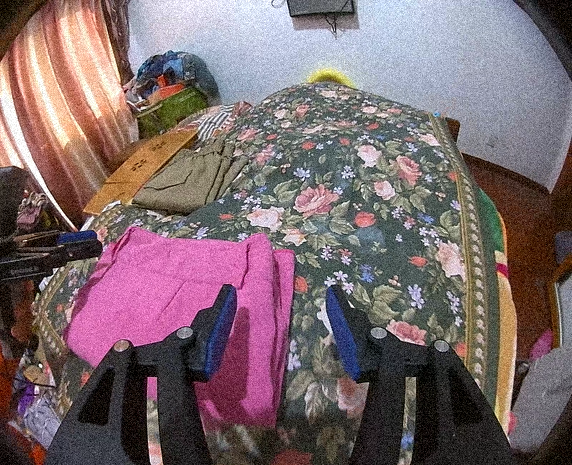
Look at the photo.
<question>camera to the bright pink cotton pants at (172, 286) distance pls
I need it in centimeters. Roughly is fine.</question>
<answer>17 centimeters</answer>
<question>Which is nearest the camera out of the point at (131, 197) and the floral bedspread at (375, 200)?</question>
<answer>The floral bedspread at (375, 200)</answer>
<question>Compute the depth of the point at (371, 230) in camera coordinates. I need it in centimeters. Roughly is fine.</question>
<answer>26 centimeters</answer>
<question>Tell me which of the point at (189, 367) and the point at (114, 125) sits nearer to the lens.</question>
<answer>The point at (189, 367)</answer>
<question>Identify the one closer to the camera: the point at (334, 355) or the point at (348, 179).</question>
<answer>The point at (334, 355)</answer>
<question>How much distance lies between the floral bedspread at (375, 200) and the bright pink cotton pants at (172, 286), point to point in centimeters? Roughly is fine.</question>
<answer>27 centimeters</answer>
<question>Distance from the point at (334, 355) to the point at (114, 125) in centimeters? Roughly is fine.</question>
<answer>195 centimeters</answer>
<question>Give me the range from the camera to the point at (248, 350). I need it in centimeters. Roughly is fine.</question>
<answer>12 centimeters</answer>
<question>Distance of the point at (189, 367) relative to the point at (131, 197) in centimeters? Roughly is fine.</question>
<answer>69 centimeters</answer>
